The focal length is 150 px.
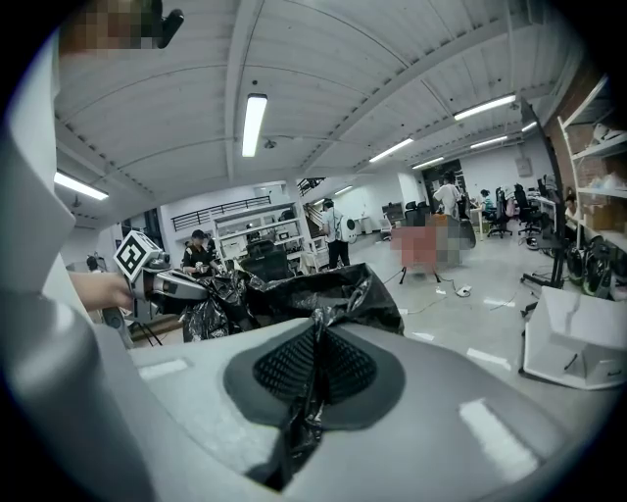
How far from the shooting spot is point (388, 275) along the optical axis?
8.321ft

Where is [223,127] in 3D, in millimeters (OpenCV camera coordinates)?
(-1357, -1737, 1597)

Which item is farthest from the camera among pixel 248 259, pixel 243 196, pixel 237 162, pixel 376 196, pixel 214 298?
pixel 243 196

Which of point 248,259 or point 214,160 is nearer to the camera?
point 248,259

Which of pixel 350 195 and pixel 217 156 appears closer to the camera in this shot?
pixel 217 156

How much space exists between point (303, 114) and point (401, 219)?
4643 millimetres

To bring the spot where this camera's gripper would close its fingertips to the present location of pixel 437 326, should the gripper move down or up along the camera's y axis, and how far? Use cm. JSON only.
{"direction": "down", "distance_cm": 70.1}

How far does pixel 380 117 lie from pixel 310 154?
179.3 centimetres

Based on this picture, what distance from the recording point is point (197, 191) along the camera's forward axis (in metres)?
2.804

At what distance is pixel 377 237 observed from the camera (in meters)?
5.647

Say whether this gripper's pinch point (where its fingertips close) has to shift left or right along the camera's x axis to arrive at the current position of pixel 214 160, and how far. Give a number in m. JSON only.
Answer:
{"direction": "left", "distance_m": 1.985}

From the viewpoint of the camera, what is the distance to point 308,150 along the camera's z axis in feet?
10.046

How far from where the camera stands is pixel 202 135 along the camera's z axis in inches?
61.20

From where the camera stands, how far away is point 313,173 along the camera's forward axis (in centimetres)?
410.1

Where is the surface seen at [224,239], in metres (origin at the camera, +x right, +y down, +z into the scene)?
(-2.021, -0.161, 2.942)

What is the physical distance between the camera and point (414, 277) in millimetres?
2115

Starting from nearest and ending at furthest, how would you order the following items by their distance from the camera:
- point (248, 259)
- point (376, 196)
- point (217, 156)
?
point (248, 259)
point (217, 156)
point (376, 196)

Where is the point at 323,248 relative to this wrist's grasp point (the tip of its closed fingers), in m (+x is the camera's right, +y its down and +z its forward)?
(0.140, -0.024, 2.743)

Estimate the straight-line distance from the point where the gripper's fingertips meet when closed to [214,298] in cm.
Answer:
23.0

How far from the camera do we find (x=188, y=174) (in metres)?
2.318

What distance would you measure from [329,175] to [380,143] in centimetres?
174.3

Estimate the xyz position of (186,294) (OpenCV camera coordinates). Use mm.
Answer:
(-233, 85, 208)

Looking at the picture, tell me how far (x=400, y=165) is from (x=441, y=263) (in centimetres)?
406.6

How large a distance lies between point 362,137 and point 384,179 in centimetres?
234.2

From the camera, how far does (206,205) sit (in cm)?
717.1

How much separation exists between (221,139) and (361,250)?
4727 mm

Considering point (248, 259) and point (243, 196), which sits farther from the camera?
point (243, 196)
